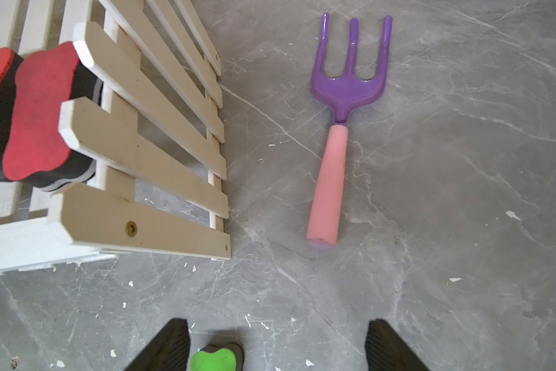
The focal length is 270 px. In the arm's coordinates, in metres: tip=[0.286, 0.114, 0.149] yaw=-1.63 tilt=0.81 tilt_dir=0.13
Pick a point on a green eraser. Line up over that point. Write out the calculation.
Green eraser: at (213, 366)
Spot straight below the gripper: (306, 301)
Offset right in the image ≈ -0.071 m
Offset up in the image ≈ -0.043 m
Image right, in the arm's axes = (cos(yaw), sin(yaw)) = (cos(-1.63), sin(-1.63)) = (-0.059, -0.998)
Image up, in the arm's axes = (-sin(yaw), cos(yaw)) = (0.998, -0.059)
Move = offset right · image right + offset up · image up = -0.071 · (-0.059, -0.998) + (-0.043) · (0.998, -0.059) = (-0.039, 0.073) m
Target = tip + move = (0.286, 0.114) + (-0.039, 0.073) = (0.247, 0.187) m
Length of the move = √((-0.039)² + 0.073²) = 0.083 m
Lined up to begin with (within 0.02 m)? 0.083 ≥ 0.02, so no
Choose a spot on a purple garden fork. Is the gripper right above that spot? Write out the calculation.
Purple garden fork: at (346, 92)
Spot straight below the gripper: (306, 301)
Offset right in the image ≈ 0.045 m
Offset up in the image ≈ 0.177 m
Image right, in the arm's axes = (cos(yaw), sin(yaw)) = (cos(-1.63), sin(-1.63)) = (-0.059, -0.998)
Image up, in the arm's axes = (-sin(yaw), cos(yaw)) = (0.998, -0.059)
Move = offset right · image right + offset up · image up = 0.045 · (-0.059, -0.998) + 0.177 · (0.998, -0.059) = (0.174, -0.055) m
Target = tip + move = (0.286, 0.114) + (0.174, -0.055) = (0.460, 0.059) m
Length of the move = √(0.174² + (-0.055)²) = 0.182 m
Lined up (within 0.02 m)? 0.182 ≥ 0.02, so no
